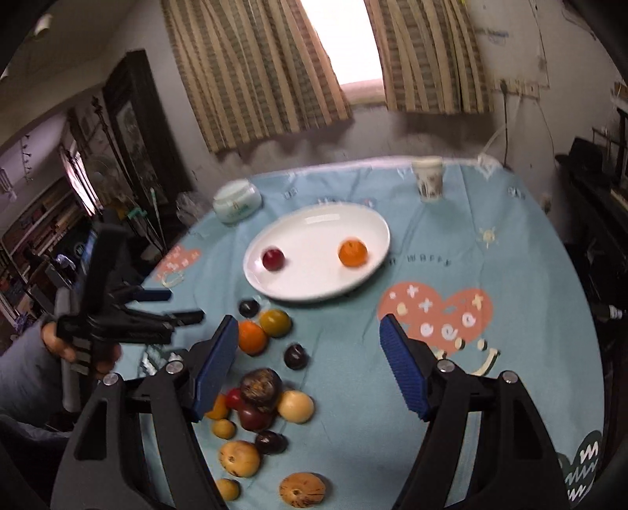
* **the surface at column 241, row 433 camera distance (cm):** 21.6
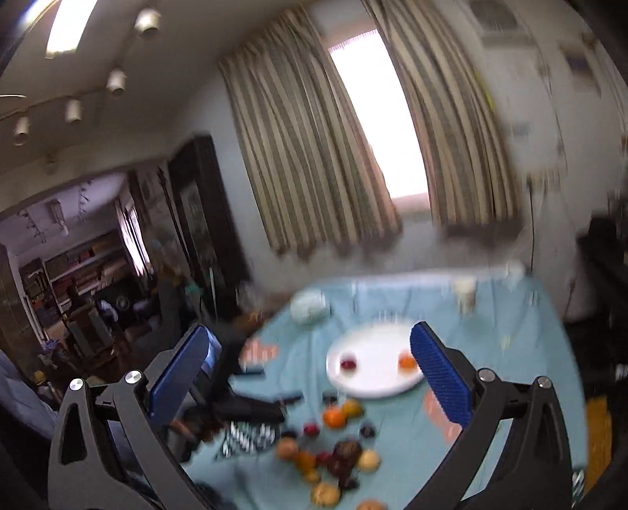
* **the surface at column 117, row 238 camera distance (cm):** 352.1
